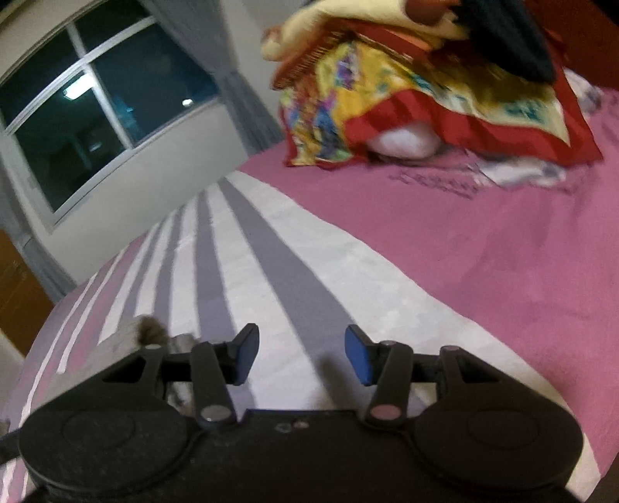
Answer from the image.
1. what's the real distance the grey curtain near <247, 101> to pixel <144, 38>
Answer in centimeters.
That's roughly 101.9 cm.
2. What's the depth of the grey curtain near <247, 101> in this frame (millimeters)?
Close to 1739 mm.
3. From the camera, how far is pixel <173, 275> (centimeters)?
Approximately 53.2 cm.
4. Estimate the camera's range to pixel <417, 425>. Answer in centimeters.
I'd estimate 5.1 cm.
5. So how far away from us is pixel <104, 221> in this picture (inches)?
Depth: 68.9 in.
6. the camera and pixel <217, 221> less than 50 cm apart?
No.
